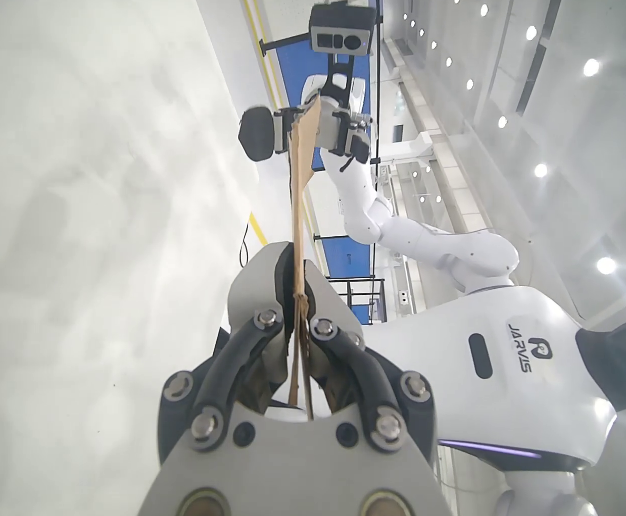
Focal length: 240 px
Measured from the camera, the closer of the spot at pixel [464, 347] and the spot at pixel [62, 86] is the spot at pixel [62, 86].
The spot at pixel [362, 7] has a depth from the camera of 0.24 m.
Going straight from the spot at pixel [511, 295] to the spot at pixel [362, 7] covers 0.47 m.
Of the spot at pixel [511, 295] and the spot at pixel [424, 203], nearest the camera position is the spot at pixel [511, 295].
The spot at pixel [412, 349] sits 0.44 m from the camera.
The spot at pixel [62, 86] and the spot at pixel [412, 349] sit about 0.58 m from each other.
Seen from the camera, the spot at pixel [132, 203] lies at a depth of 0.27 m.
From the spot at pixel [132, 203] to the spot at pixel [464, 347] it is 0.52 m.
